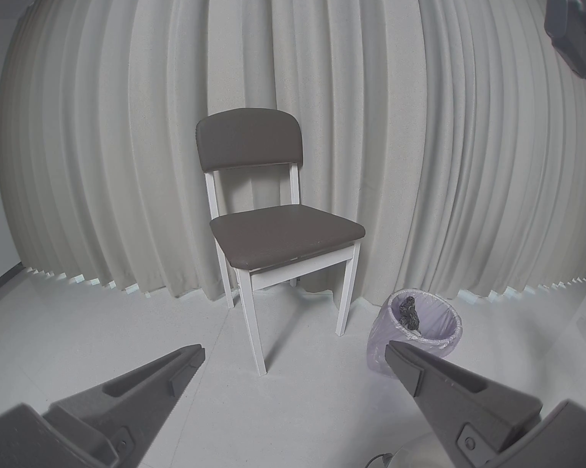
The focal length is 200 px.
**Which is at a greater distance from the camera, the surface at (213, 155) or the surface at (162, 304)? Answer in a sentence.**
The more distant is the surface at (162, 304).

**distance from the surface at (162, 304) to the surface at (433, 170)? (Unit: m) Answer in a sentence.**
I get 1.336 m.

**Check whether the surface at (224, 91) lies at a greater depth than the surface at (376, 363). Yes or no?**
yes

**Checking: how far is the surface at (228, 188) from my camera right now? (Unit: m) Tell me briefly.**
About 0.770 m.

